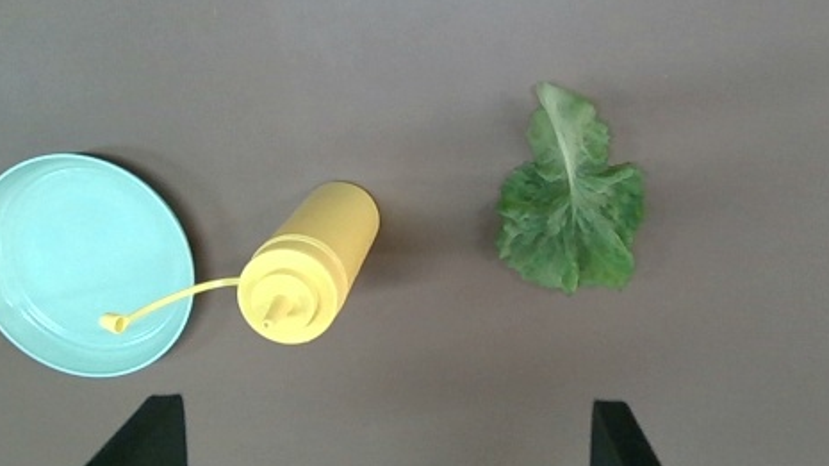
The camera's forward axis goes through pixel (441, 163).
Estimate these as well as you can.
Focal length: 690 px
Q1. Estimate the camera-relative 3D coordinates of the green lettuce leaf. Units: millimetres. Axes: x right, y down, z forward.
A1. [99, 36, 533]

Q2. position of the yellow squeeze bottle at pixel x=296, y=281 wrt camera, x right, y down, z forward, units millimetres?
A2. [-84, 68, 400]

